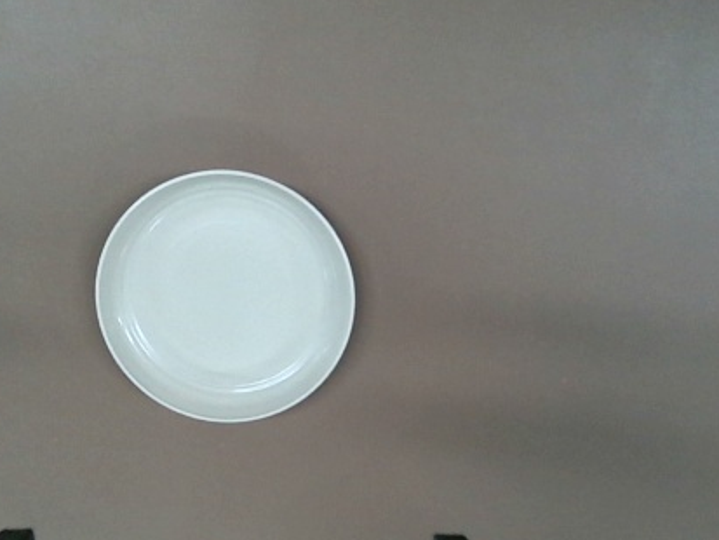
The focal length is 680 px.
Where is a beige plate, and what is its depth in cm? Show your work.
Position in the image: (225, 298)
Edges: (94, 297), (356, 297)
Span in pixels = 356 - 94 = 262 px
True span ≈ 20.1 cm
Distance = focal length × true span / span in pixels = 680 × 20.1 / 262 = 52.2 cm
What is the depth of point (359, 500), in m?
0.578
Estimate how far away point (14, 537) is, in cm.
14.1
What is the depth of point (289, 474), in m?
0.576
